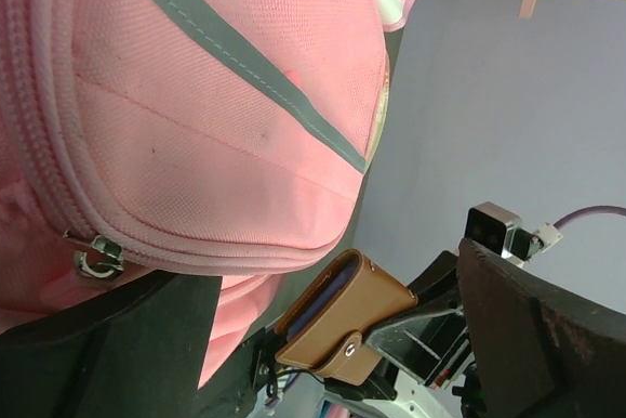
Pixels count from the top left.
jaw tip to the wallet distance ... 115 mm
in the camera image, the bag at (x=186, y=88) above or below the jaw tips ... above
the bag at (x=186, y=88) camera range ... 116 mm
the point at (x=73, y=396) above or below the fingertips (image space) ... below
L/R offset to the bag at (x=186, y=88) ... 42 mm left
